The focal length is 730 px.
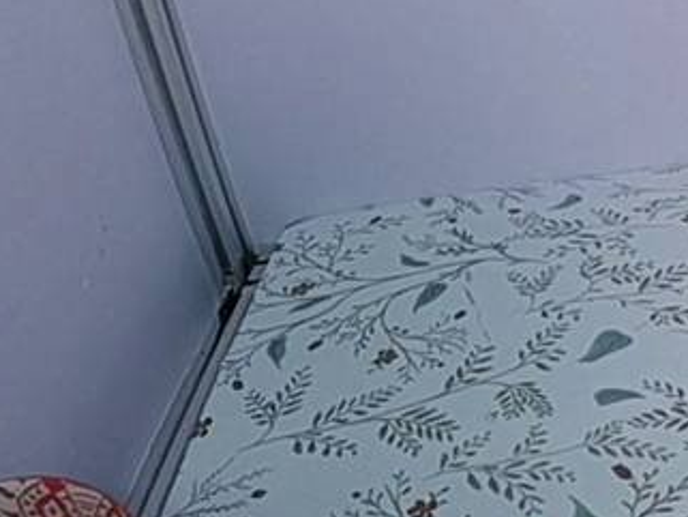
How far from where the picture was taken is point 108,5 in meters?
0.47

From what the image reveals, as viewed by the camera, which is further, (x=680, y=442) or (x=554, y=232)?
(x=554, y=232)

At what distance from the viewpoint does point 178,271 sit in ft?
1.74

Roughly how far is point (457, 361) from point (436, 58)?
0.23 metres

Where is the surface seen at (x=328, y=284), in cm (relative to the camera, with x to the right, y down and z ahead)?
(-1.0, 1.7, 47.7)

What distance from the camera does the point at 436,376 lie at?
14.40 inches

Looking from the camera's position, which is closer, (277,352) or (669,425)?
(669,425)

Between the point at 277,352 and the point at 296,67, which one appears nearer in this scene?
the point at 277,352

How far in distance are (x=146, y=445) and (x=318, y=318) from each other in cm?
13.7

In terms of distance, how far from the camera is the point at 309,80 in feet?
1.71

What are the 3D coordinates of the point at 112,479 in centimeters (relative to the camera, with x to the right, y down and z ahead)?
(-13.9, 12.7, 40.4)

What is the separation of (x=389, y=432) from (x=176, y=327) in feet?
0.74

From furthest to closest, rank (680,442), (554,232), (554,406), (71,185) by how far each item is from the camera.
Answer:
(554,232) > (71,185) > (554,406) > (680,442)

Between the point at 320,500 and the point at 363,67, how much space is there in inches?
12.39

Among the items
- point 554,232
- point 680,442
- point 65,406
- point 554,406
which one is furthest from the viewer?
point 554,232

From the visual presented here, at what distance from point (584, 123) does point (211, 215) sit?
290 millimetres

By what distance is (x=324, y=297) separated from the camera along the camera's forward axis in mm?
465

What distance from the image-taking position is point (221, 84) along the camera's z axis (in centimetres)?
53.0

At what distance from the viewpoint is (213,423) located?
37.9 centimetres

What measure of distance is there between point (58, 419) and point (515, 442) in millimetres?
238

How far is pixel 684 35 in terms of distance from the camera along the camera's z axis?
458 mm

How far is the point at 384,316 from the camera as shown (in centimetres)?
42.5

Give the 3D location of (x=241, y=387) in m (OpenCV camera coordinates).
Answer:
(-0.058, 0.071, 0.402)
